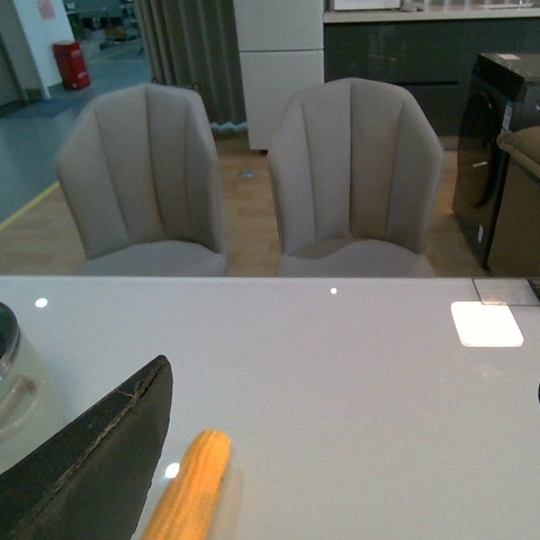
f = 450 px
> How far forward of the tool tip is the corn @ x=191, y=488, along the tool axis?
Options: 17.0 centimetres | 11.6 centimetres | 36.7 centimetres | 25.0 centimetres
17.0 centimetres
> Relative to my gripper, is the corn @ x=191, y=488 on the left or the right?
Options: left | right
left
